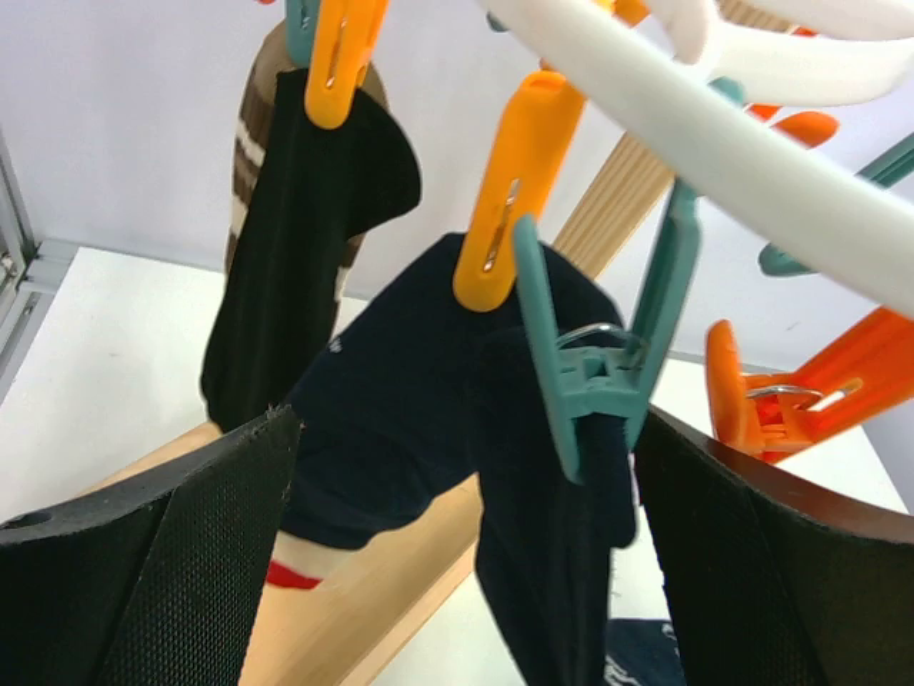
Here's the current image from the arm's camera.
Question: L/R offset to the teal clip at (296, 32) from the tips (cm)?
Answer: 5.7 left

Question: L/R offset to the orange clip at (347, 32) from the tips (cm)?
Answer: 3.5 left

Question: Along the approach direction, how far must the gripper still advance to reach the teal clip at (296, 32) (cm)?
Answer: 12.5

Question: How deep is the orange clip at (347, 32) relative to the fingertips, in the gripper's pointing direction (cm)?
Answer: 10.4

